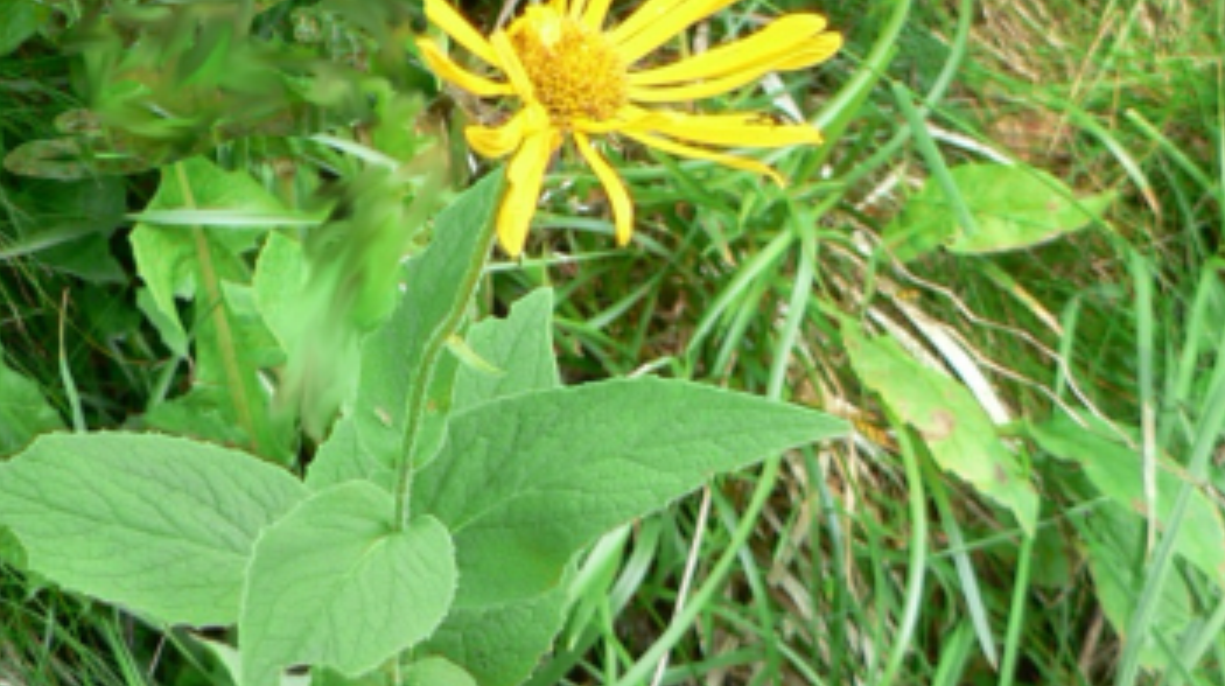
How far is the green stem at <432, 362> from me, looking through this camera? Around 51.5 cm.
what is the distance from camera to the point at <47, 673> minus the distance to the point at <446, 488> Around 16.5 cm.
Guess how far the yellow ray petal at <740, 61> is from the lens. Around 49.7 cm.
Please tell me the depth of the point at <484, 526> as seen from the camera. Around 54.7 cm.
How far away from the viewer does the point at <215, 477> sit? Around 56.6 cm.
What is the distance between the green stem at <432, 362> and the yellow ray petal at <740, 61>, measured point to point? Around 7.0 cm.
